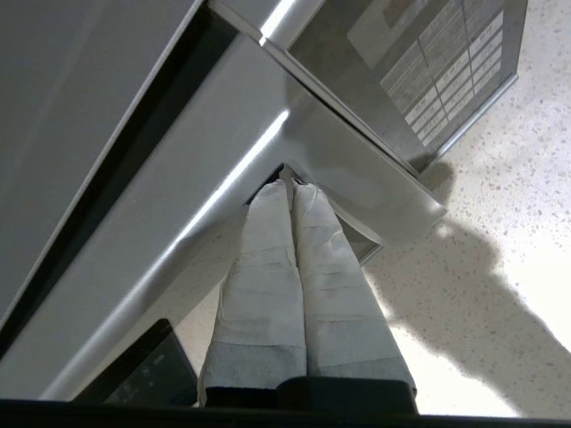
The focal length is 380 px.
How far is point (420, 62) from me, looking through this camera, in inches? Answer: 7.0 inches.
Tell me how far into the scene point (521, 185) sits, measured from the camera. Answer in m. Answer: Depth: 0.333 meters.
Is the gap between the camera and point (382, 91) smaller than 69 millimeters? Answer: nope
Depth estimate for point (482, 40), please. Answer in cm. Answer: Estimated at 20.2 centimeters.
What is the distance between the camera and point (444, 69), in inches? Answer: 7.9 inches.
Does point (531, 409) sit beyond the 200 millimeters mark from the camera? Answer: yep
